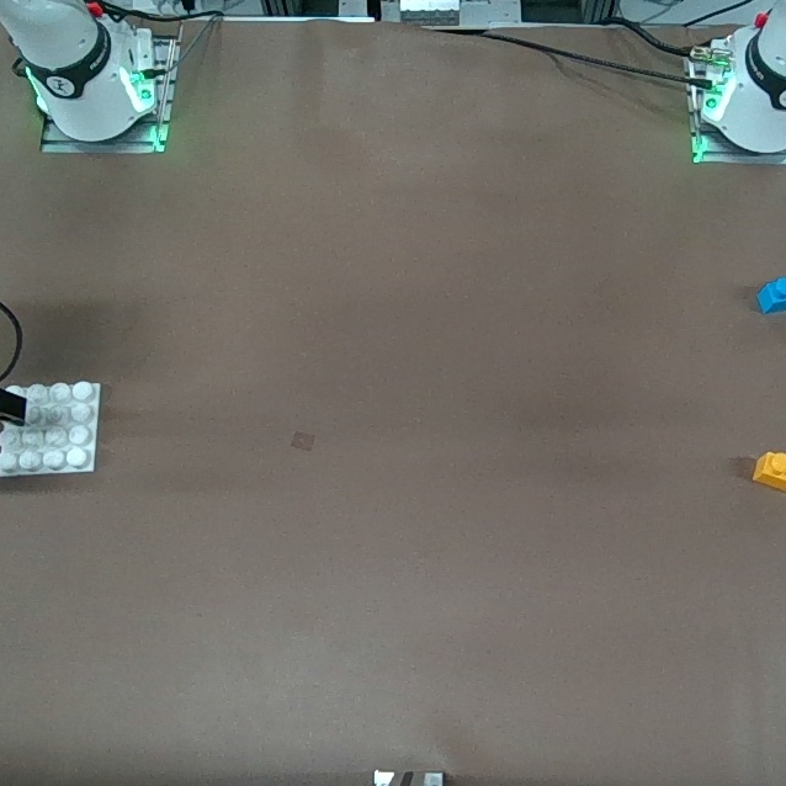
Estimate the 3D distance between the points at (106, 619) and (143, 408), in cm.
28.9
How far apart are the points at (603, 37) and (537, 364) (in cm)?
60.4
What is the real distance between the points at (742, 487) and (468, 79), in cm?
76.3
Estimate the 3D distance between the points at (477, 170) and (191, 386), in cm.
54.1
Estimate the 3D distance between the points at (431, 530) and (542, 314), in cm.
35.8
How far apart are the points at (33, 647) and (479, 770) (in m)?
0.580
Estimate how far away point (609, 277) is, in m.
1.190
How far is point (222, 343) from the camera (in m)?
1.158
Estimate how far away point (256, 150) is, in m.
1.263
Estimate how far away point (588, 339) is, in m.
1.158
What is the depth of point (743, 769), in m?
0.969
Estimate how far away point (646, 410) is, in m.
1.126
